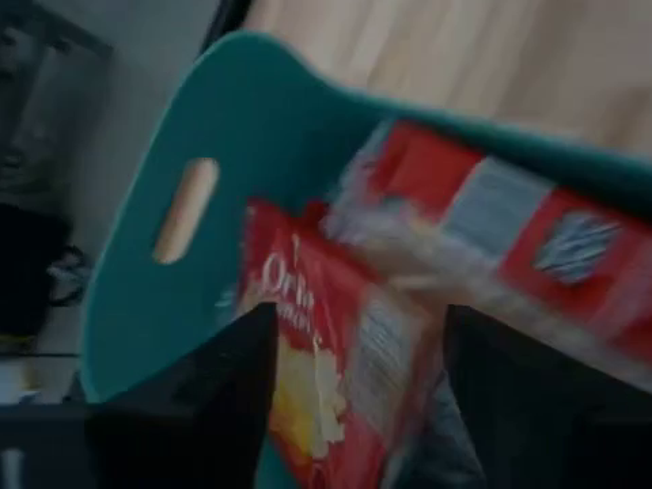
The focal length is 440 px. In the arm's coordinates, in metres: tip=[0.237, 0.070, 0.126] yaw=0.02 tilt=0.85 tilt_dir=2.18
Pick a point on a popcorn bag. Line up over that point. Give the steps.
Popcorn bag: at (357, 334)
Going straight down, the gripper lands at: (422, 341)
Error right in the picture ≈ -0.023 m
Error up in the picture ≈ 0.003 m
Picture right, in the arm's axes = (cos(yaw), sin(yaw)) = (cos(0.02), sin(0.02)) = (1.000, 0.020)
Picture up, in the arm's axes = (-sin(yaw), cos(yaw)) = (-0.020, 1.000)
Move = error right * picture right + error up * picture up = -0.023 * (1.000, 0.020) + 0.003 * (-0.020, 1.000) = (-0.023, 0.003) m
New position = tip + move = (0.237, 0.070) + (-0.023, 0.003) = (0.214, 0.073) m
Length of the move = sqrt((-0.023)^2 + 0.003^2) = 0.023 m
Lined up before the move (within 0.02 m)? 0.023 >= 0.02, so no
